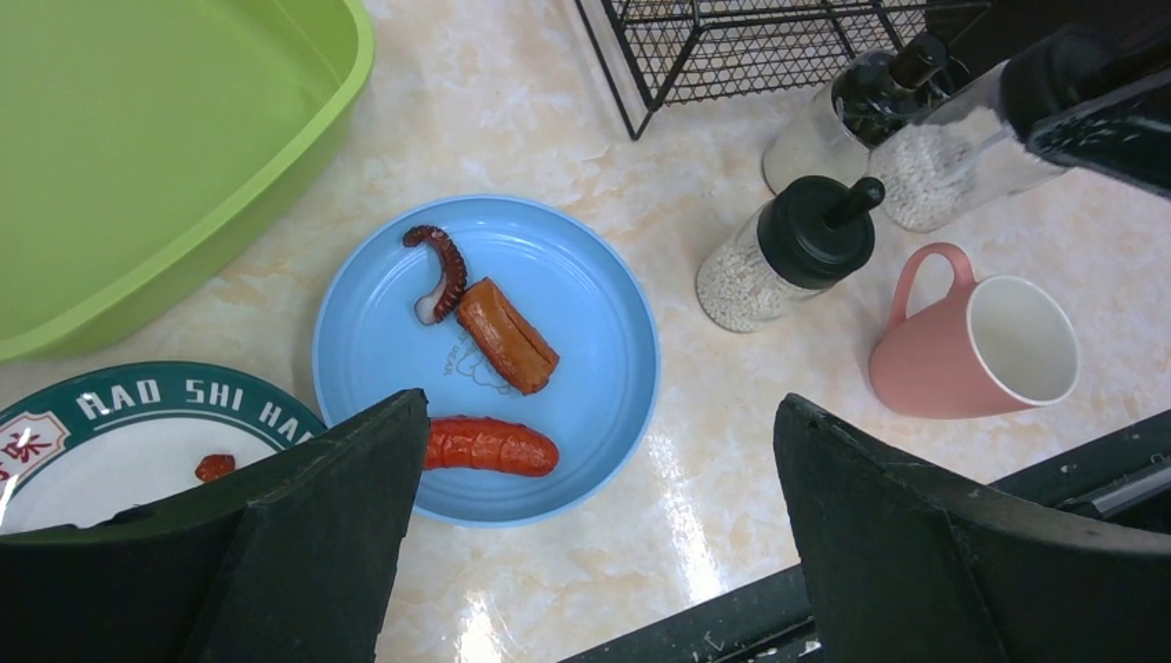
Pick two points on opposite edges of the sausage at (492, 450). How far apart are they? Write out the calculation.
Physical size ≈ 2.6 cm
Edge pixels: (491, 469), (494, 421)
Size in the image = √((494 − 491)² + (469 − 421)²) = 48 px
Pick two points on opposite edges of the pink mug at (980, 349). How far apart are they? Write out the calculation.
Physical size ≈ 9.3 cm
Edge pixels: (956, 417), (1007, 277)
Size in the image = √((1007 − 956)² + (417 − 277)²) = 149 px
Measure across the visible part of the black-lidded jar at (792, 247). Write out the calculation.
Physical size ≈ 5.9 cm
Edge pixels: (765, 206), (822, 292)
Size in the image = √((822 − 765)² + (292 − 206)²) = 103 px
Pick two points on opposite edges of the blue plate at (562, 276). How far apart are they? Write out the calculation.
Physical size ≈ 19.8 cm
Edge pixels: (368, 239), (614, 474)
Size in the image = √((614 − 368)² + (474 − 239)²) = 340 px
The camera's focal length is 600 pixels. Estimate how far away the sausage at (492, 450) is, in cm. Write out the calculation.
Depth = focal length × physical size / size in the image = 600 × 2.6 / 48 = 32.5 cm
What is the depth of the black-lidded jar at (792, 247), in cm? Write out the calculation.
Depth = focal length × physical size / size in the image = 600 × 5.9 / 103 = 34.4 cm
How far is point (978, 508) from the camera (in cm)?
7.8
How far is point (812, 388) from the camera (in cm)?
42.4
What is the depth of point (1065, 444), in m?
0.468
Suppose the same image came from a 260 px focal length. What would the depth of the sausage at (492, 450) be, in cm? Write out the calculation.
Depth = focal length × physical size / size in the image = 260 × 2.6 / 48 = 14.1 cm
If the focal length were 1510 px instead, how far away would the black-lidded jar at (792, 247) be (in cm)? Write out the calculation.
Depth = focal length × physical size / size in the image = 1510 × 5.9 / 103 = 86.5 cm
